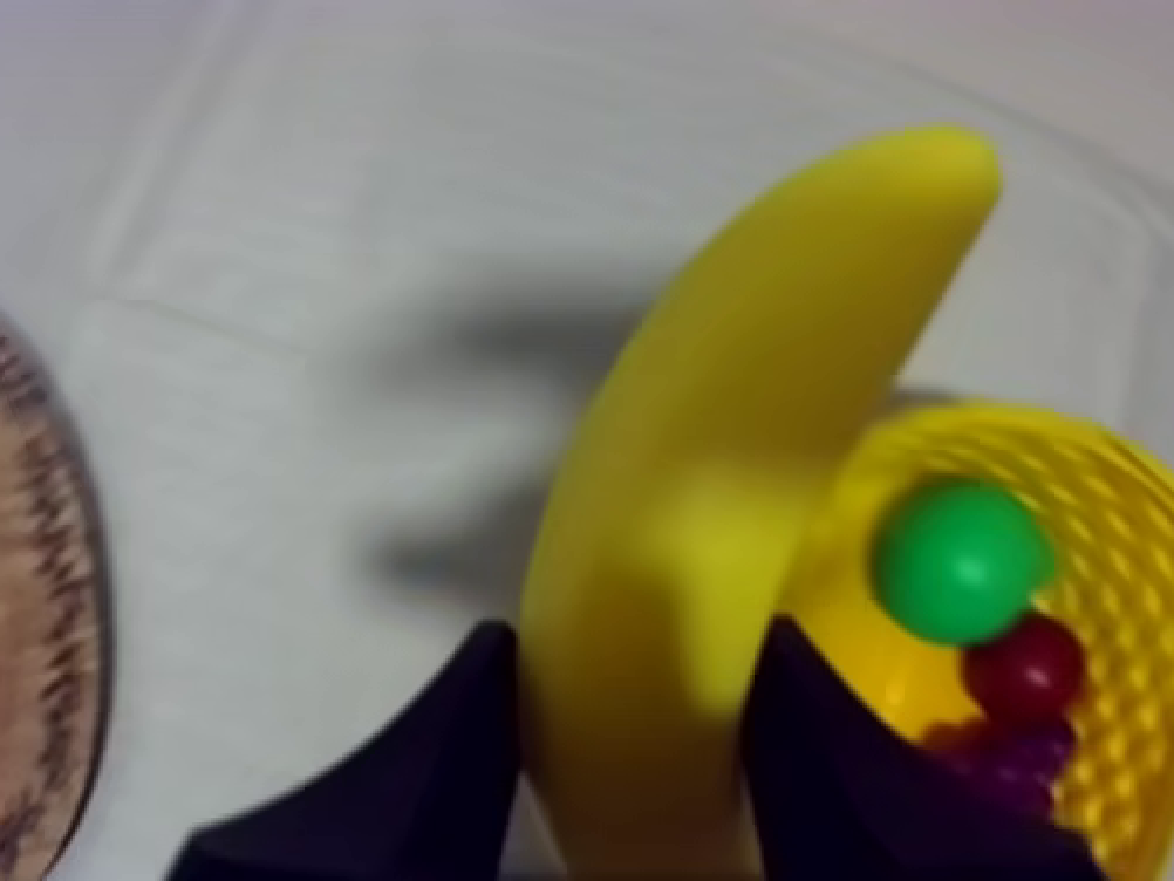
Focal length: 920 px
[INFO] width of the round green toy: 60mm
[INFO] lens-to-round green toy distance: 303mm
